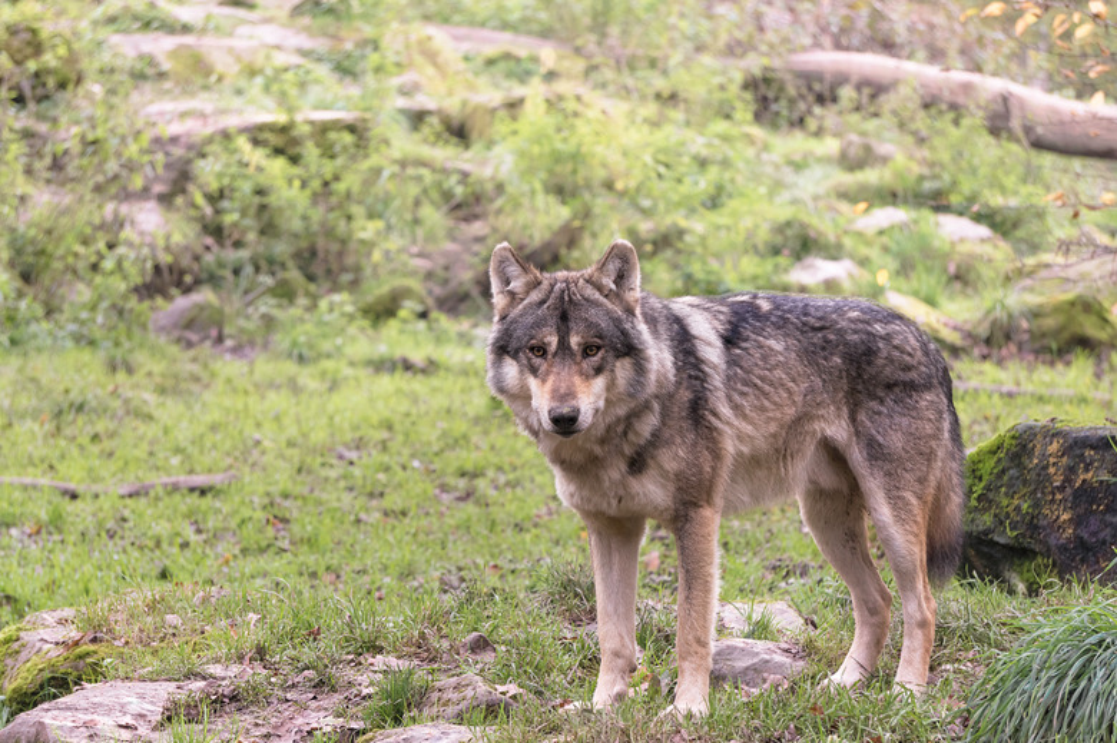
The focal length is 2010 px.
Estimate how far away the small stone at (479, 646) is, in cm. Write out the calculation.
Opposite edges: (458, 648), (495, 647)
Physical size ≈ 19.3 cm
Apparent size = sqrt((495 - 458)^2 + (648 - 647)^2) = 37 px
Distance = focal length * physical size / apparent size = 2010 * 19.3 / 37 = 1048.5 cm
